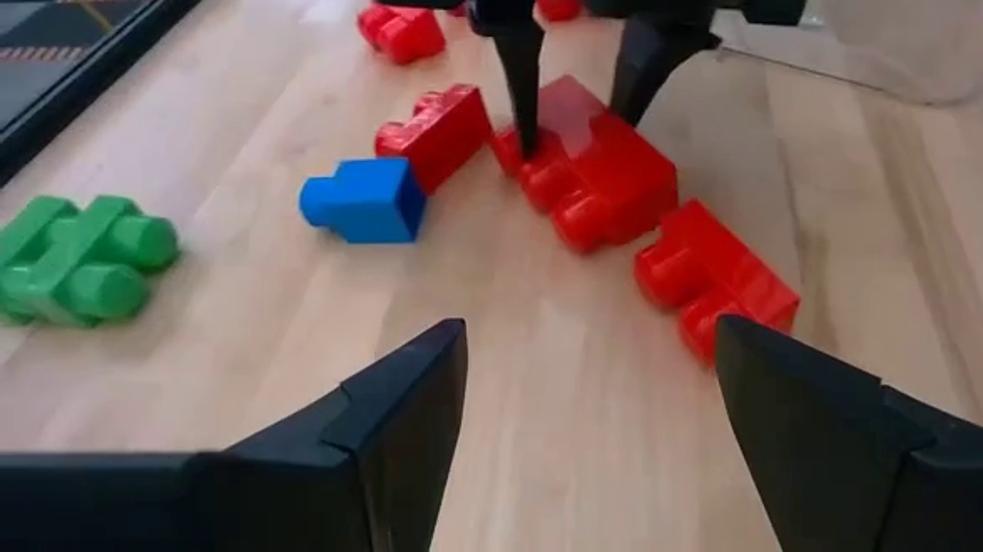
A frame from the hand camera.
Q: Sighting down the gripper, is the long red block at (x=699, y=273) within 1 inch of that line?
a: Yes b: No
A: b: No
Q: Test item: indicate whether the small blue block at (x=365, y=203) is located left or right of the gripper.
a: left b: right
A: a: left
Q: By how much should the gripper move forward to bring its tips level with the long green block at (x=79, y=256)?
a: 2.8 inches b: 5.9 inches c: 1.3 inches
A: b: 5.9 inches
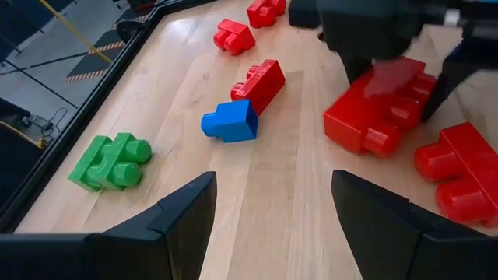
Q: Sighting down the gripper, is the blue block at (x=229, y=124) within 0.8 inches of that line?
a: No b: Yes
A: a: No
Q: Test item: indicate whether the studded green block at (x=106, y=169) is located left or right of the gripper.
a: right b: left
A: b: left
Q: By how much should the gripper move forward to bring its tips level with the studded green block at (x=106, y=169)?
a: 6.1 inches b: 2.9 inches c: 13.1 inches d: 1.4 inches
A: a: 6.1 inches
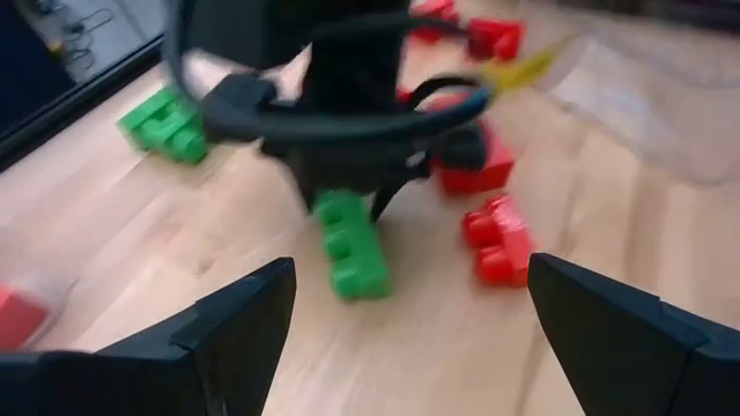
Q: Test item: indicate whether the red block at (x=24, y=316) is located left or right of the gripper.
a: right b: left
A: b: left
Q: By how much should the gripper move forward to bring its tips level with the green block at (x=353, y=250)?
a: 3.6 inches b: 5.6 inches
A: b: 5.6 inches
